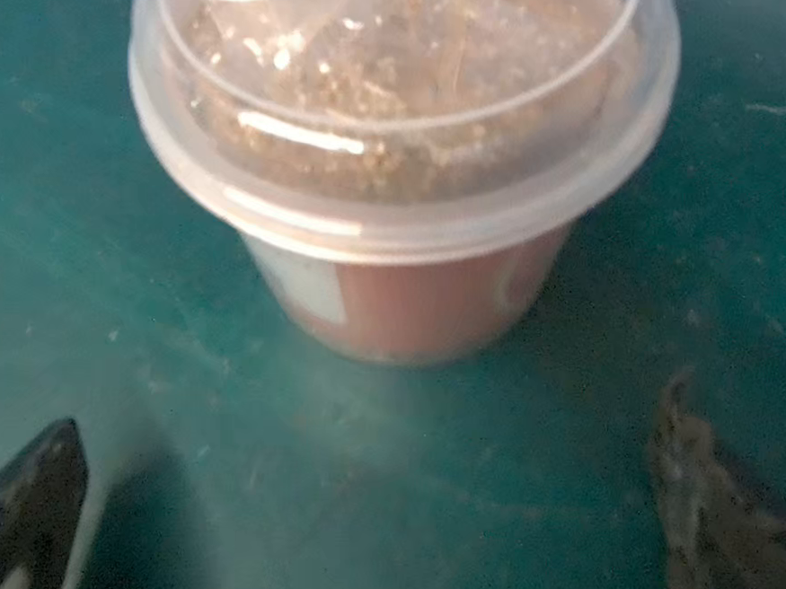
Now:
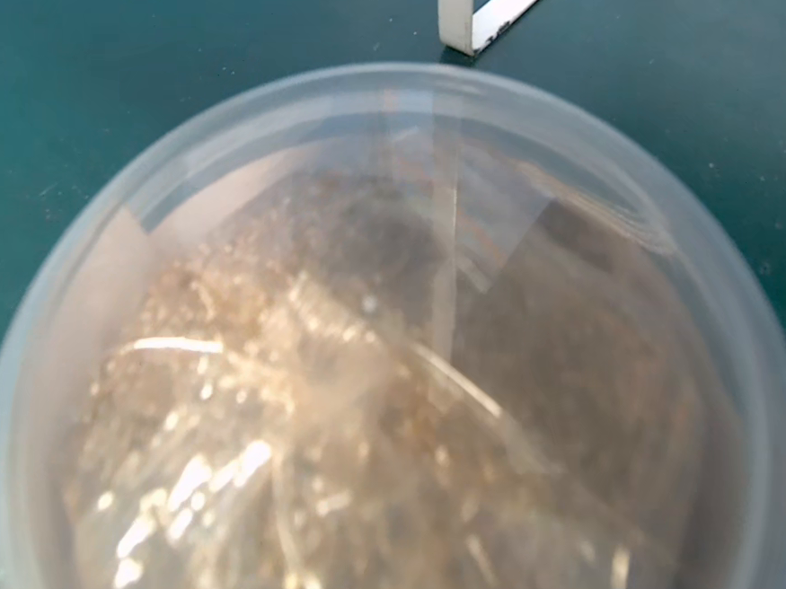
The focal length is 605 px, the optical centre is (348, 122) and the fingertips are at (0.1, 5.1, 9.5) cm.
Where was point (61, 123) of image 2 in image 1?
out of view
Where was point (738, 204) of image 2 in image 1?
[703, 19]
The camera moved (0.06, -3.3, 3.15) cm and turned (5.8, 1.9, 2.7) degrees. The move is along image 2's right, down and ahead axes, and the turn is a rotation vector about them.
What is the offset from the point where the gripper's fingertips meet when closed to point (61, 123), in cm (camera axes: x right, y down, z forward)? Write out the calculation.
In image 1: out of view, so can't triangulate
Depth by eye ≈ 19.4 cm
Right of the camera = (x − centre x) × depth / focal length = (61 − 348) × 19.4 / 605 = -9.2 cm
Down from the camera = (y − centre y) × depth / focal length = (123 − 122) × 19.4 / 605 = 0.0 cm
From the fingertips = (right, down, depth) − fingertips = (-9.2, 0.0, 19.4) − (0.1, 5.1, 9.5) = (-9.3, -5.1, 9.9) cm
Between the fingers? no
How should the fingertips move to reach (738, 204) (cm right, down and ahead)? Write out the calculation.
In image 1: (703, 19)
Lens distortion: small, but non-square pixels can throw off triangulation
Depth by eye ≈ 14.9 cm
Right of the camera = (x − centre x) × depth / focal length = (738 − 348) × 14.9 / 605 = 9.6 cm
Down from the camera = (y − centre y) × depth / focal length = (204 − 122) × 14.9 / 605 = 2.0 cm
From the fingertips = (right, down, depth) − fingertips = (9.6, 2.0, 14.9) − (0.1, 5.1, 9.5) = (9.5, -3.1, 5.4) cm
Between the fingers? no
